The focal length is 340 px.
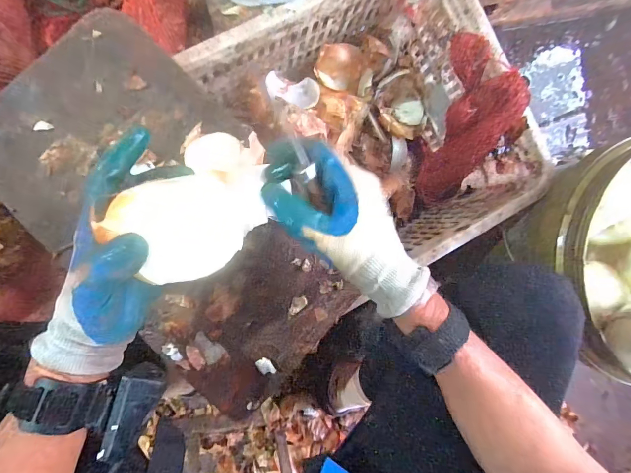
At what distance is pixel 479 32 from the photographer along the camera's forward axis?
1.423 feet

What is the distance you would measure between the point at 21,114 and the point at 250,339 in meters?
0.331

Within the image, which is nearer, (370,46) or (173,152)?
(173,152)

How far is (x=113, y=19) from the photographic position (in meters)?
0.354

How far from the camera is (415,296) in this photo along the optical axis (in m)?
0.262

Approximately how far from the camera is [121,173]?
0.262 metres

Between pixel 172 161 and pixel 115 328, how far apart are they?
0.186 meters

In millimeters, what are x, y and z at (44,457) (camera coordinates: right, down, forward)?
(-192, 157, 241)

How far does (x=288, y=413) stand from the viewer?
2.212 feet

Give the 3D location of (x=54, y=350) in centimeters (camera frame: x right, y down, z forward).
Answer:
(-18.6, 8.1, 24.2)

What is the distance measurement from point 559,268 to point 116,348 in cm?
46.1

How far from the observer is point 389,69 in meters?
0.575

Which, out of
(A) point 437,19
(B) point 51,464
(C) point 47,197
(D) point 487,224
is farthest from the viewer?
(A) point 437,19

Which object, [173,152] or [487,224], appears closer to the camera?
[173,152]

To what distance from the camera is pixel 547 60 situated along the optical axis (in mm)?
807

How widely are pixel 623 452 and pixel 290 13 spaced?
3.960ft

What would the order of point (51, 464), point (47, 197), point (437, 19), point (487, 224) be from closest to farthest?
point (51, 464)
point (47, 197)
point (487, 224)
point (437, 19)

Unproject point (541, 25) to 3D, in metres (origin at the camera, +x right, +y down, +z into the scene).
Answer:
(0.536, -0.502, 0.806)

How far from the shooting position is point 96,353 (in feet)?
0.834

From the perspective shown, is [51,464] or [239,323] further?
[239,323]

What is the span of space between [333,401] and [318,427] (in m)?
0.125

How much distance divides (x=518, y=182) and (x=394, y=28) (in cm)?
32.4

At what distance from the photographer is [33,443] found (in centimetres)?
23.8
